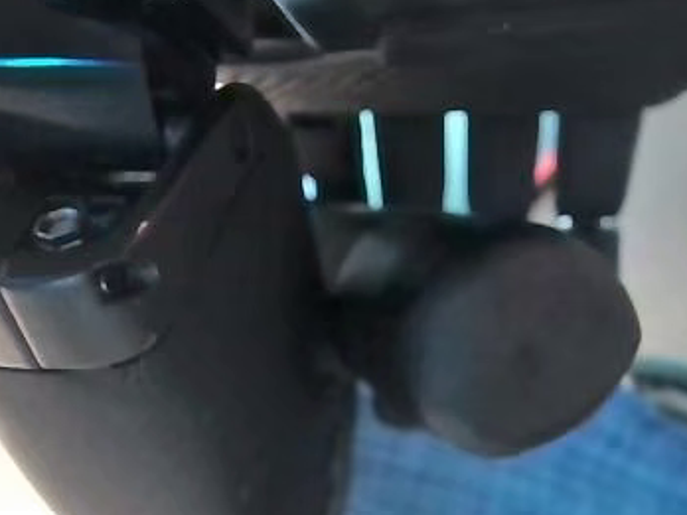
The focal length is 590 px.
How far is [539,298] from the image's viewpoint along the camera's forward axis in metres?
0.081

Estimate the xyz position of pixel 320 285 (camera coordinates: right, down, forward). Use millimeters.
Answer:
(-3, 4, 85)

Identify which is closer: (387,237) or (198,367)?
(198,367)

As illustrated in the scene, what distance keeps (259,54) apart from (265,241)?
21mm

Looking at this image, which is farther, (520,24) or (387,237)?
(387,237)

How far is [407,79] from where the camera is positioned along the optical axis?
7.1 centimetres

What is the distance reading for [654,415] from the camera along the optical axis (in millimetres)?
208

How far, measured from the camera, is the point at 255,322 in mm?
72

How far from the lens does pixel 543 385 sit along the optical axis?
8.0 centimetres

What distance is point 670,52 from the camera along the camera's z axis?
0.195 ft

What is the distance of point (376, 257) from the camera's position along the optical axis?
90mm

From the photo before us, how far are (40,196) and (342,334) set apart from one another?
41mm

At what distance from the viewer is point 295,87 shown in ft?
0.266

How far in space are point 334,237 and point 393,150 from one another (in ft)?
0.061

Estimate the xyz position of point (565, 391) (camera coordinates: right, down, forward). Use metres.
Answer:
(0.032, 0.019, 0.082)

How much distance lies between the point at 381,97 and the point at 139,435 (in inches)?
1.93

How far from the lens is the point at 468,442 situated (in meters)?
0.079

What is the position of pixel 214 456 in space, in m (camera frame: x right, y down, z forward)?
(-0.015, 0.023, 0.071)

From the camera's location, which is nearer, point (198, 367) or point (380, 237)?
point (198, 367)

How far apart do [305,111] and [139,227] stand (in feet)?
0.135

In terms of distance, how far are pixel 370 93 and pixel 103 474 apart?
0.055 meters
